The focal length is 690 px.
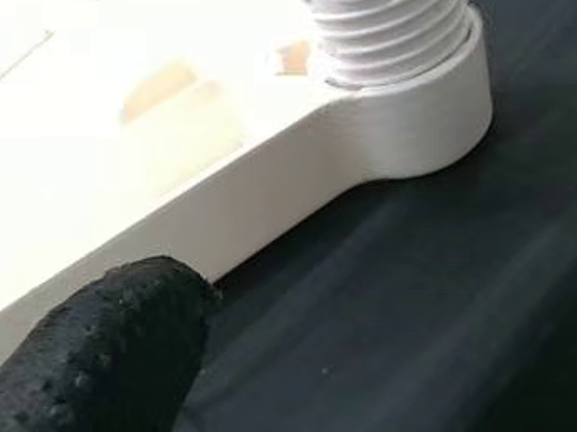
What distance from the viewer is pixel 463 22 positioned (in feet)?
0.658

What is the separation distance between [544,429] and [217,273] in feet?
0.369

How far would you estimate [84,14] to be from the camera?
0.365 metres

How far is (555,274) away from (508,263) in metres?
0.014

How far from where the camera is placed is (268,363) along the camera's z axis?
0.201 meters

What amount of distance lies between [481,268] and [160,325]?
0.434ft

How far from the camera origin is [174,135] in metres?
0.257

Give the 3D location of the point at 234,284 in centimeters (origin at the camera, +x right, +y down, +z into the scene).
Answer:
(-1.7, 2.3, 23.0)

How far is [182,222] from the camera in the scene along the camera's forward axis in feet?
0.711

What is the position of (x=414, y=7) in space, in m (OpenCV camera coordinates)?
(0.035, -0.057, 0.186)

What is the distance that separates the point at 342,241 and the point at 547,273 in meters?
0.067

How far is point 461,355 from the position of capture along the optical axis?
7.07 inches

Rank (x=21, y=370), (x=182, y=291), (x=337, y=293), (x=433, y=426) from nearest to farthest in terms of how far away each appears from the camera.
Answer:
(x=21, y=370), (x=182, y=291), (x=433, y=426), (x=337, y=293)

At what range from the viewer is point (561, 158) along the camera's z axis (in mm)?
211

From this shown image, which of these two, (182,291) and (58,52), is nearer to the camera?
(182,291)

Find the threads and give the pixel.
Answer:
(389, 27)

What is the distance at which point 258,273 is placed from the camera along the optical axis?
22.9cm

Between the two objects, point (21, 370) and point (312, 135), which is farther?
point (312, 135)
